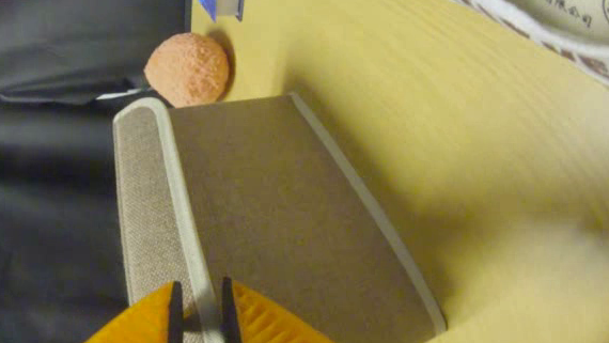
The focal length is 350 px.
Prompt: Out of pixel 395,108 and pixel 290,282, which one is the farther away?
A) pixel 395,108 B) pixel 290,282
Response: A

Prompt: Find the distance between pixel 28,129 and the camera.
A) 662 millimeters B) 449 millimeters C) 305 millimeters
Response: A

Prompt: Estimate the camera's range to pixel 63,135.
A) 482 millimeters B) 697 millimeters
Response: B

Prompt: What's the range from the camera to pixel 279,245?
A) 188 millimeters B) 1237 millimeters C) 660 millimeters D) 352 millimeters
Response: A

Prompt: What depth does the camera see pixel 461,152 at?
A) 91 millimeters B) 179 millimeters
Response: B

